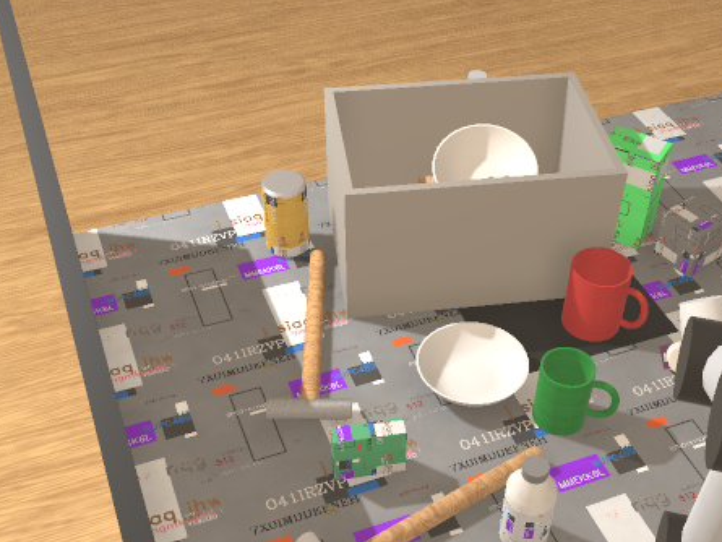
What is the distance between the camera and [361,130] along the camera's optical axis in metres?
1.537

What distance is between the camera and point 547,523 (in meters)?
1.119

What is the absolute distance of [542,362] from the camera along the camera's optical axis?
125.1 centimetres

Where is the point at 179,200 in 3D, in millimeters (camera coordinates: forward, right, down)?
(2937, -522, -202)

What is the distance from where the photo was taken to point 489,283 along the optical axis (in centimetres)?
143.6

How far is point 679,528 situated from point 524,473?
0.687 feet

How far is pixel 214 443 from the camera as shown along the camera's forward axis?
4.189 feet

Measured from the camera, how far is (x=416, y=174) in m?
1.603

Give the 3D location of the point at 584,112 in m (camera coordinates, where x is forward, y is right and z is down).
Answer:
(1.456, 0.324, -0.229)

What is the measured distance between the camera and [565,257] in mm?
1422

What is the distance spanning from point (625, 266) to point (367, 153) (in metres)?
0.436

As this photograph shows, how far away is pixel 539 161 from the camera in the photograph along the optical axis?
5.303ft

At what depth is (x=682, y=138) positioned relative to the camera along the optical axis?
178.7 cm

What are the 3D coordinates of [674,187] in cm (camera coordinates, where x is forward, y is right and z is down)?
(167.9, 52.6, -14.1)
